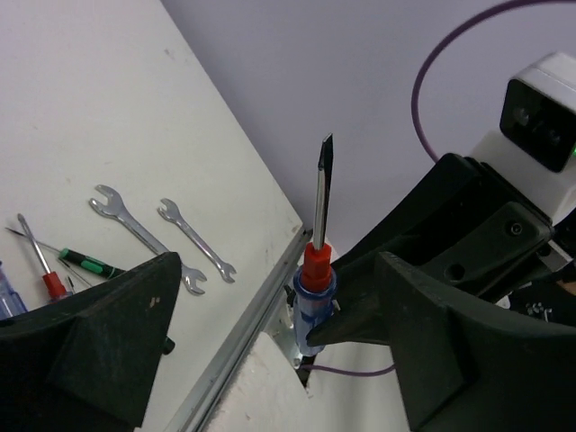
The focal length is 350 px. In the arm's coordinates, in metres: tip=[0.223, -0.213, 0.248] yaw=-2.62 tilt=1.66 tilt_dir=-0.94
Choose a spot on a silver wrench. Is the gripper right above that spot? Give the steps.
Silver wrench: at (114, 211)
Where the gripper would land: (8, 401)
Gap right in the image ≈ -0.002 m
Gap up in the image ≈ 0.210 m
Image right, in the arm's axes = (cos(yaw), sin(yaw)) = (cos(-2.62), sin(-2.62)) = (-0.867, -0.498)
Image up, in the arm's axes = (-sin(yaw), cos(yaw)) = (0.498, -0.867)
Move = gap right × image right + gap up × image up = -0.002 × (-0.867, -0.498) + 0.210 × (0.498, -0.867) = (0.106, -0.181) m
New position = tip + move = (0.223, -0.213) + (0.106, -0.181) = (0.329, -0.394) m
Distance to move = √(0.106² + (-0.181)²) = 0.210 m
Lined up (within 0.02 m)? 0.210 ≥ 0.02, so no
